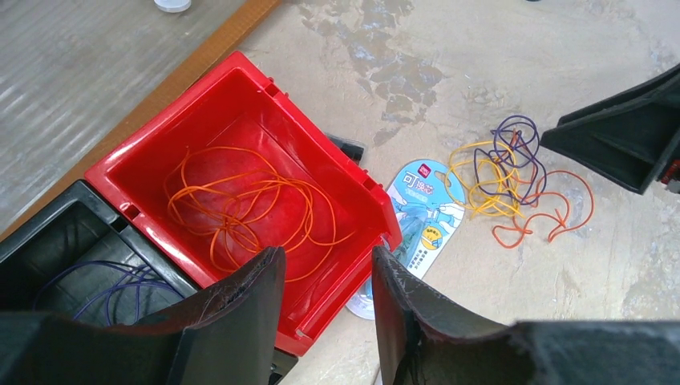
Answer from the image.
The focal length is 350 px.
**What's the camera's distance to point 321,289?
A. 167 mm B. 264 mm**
B

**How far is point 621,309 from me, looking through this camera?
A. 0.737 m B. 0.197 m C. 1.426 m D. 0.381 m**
D

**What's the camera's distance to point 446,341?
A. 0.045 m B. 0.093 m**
A

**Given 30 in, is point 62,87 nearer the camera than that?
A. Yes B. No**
A

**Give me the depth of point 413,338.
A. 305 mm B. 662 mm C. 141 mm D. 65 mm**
D

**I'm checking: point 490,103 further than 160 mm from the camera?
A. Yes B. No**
A

